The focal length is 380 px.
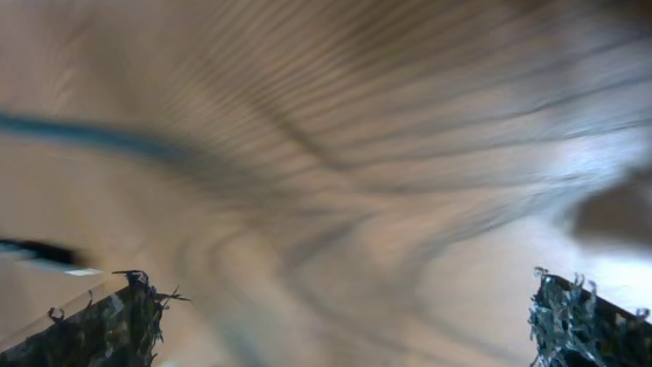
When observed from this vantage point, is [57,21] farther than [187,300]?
No

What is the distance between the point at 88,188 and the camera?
1.807 ft

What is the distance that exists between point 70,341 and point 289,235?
143mm

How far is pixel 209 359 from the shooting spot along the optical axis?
1.588 ft

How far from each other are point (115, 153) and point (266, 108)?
276mm

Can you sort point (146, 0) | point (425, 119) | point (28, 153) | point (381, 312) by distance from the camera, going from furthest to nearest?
1. point (28, 153)
2. point (146, 0)
3. point (381, 312)
4. point (425, 119)

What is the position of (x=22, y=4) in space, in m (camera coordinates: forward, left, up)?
(0.381, 0.303, 0.179)

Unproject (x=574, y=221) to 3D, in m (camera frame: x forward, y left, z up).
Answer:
(0.102, -0.068, -0.010)

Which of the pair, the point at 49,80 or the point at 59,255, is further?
the point at 59,255

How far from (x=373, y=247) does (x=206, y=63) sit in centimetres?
12.5

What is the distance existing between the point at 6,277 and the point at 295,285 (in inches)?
28.48

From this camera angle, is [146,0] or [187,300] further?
[187,300]

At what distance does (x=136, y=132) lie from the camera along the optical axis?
1.025ft

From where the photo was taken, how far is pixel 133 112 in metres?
0.30

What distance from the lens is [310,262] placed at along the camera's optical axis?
0.686ft

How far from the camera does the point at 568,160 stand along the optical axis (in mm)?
96

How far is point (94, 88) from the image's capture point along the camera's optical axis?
34.0cm

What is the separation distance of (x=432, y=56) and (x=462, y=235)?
61mm

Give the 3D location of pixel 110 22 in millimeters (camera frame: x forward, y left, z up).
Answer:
(256, 146, 109)

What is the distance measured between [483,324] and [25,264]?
83.6cm

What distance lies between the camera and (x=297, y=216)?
0.20 m

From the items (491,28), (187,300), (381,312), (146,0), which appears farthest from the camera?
(187,300)

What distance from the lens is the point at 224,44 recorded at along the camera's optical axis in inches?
6.98
